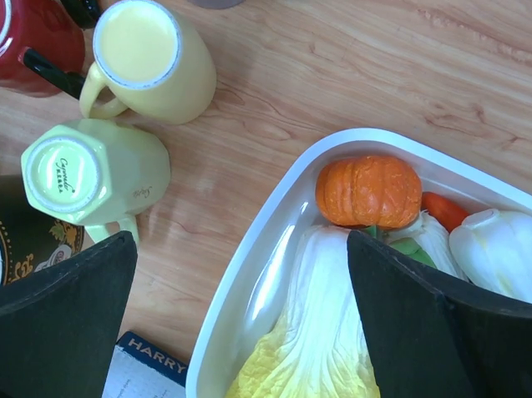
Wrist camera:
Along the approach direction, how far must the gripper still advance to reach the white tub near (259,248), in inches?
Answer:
2.5 in from the fingertips.
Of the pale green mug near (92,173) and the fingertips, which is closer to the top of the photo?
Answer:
The pale green mug near (92,173) is closer to the top edge than the fingertips.
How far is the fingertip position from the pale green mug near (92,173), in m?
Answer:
Looks like 0.120 m.
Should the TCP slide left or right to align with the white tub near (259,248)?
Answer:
The white tub near (259,248)? right.
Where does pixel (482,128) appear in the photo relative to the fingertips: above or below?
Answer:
Pixel (482,128) appears above the fingertips in the photo.
